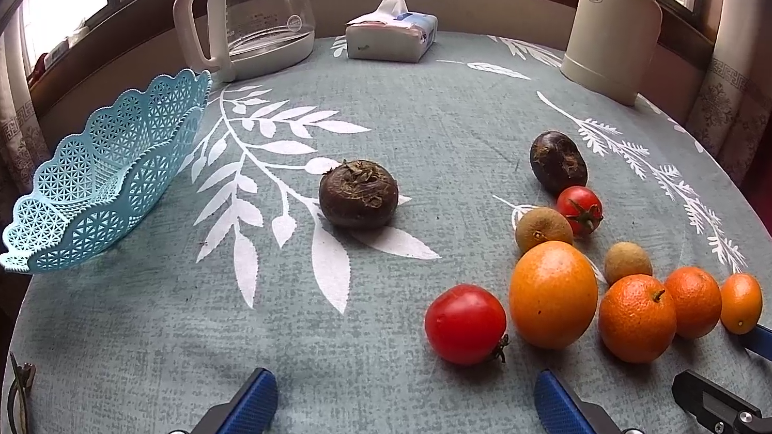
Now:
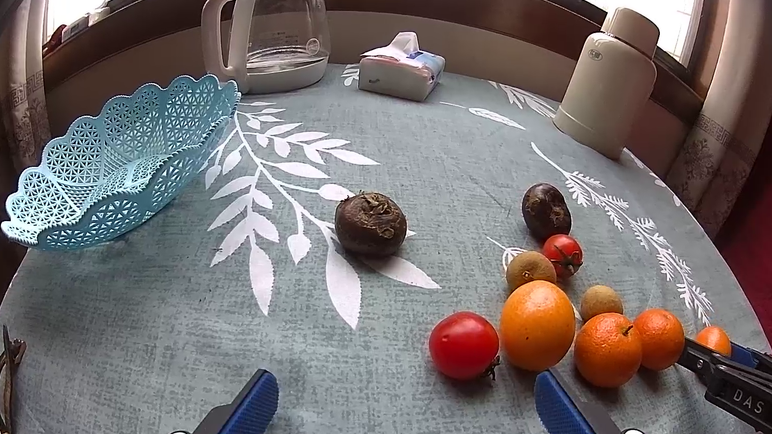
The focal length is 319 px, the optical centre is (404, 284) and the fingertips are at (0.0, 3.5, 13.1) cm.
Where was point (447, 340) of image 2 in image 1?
[443, 321]
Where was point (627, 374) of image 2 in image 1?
[660, 347]
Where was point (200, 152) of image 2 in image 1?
[172, 148]
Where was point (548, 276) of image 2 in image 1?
[563, 234]
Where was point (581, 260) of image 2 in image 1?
[601, 213]
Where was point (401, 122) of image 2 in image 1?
[393, 84]
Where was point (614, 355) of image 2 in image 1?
[644, 326]
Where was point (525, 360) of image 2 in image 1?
[540, 337]
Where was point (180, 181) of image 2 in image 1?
[158, 181]
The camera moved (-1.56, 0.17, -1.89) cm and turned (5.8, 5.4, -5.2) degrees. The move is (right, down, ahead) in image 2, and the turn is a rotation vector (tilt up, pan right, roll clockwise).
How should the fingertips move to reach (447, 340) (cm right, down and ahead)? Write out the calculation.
In image 1: (443, 321)
Lens distortion: small
With the camera's turn undone = (443, 321) rotated by (-5.8, -5.4, 5.2) degrees = (408, 356)
Disparity in x = 408 - 447 = -39 px
Pixels from centre = 408 - 404 = 4 px
Depth = (focal length · move right - pixels from centre · move ahead) / disparity = (319 · (-1.56) - 4 · (-1.89)) / (-39) = (-497.64 - (-7.56)) / (-39) = -490.08 / (-39) = 12.6 cm
Right of the camera = (x - centre x) · depth / focal length = (447 - 404) · 12.6 / 319 = 1.7 cm
Down from the camera = (y - centre y) · depth / focal length = (340 - 284) · 12.6 / 319 = 2.2 cm
Offset = (right, down, depth) - fingertips = (1.7, 2.2, 12.6) - (0.0, 3.5, 13.1) = (1.7, -1.3, -0.5) cm
Between the fingers? maybe
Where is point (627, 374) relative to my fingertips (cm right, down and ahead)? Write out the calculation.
In image 1: (660, 347)
Lens distortion: too large to triangulate
Estimated depth ≈ 12.4 cm
Right of the camera ≈ 10.9 cm
Down from the camera ≈ 4.5 cm
Offset = (right, down, depth) - fingertips = (10.9, 4.5, 12.4) - (0.0, 3.5, 13.1) = (10.9, 1.0, -0.7) cm
Between the fingers? no
